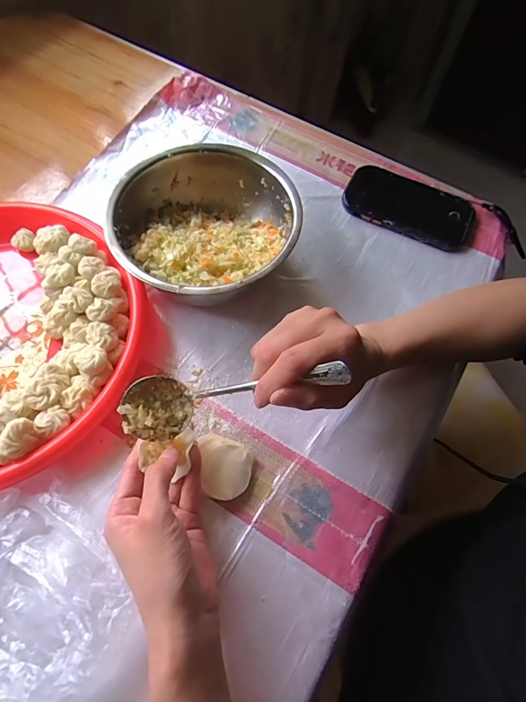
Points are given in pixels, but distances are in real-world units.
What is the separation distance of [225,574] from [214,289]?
23.7cm

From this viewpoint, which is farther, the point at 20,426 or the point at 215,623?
the point at 20,426

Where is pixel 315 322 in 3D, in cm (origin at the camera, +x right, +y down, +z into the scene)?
(3.6, -1.9, 26.0)

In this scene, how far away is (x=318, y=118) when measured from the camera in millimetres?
1734

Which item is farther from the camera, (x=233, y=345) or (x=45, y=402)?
(x=233, y=345)

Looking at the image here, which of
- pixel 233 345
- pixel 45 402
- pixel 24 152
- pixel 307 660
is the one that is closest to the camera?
pixel 307 660

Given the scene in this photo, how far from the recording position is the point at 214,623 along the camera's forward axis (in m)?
0.253

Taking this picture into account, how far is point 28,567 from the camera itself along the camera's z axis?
268 millimetres

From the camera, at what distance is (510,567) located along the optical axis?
302 mm

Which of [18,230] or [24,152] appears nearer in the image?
[18,230]

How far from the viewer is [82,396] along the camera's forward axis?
13.32 inches

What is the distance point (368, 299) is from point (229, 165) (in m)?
0.213

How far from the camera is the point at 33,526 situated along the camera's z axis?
308 mm

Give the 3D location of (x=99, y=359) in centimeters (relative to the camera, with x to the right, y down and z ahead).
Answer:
(-14.5, 0.7, 33.6)

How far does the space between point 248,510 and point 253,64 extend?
1.230 meters

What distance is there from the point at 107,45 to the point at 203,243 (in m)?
0.468

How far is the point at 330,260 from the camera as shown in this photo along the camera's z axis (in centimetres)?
43.6

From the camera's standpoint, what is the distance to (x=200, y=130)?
526 mm

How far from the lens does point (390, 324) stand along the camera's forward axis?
346mm

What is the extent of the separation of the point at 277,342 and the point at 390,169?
0.378m

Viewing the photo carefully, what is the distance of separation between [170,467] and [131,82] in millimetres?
583

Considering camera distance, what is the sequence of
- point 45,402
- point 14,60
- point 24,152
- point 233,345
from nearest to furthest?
point 45,402, point 233,345, point 24,152, point 14,60

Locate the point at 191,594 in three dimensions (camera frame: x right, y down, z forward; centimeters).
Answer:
(-4.6, 15.6, 24.3)
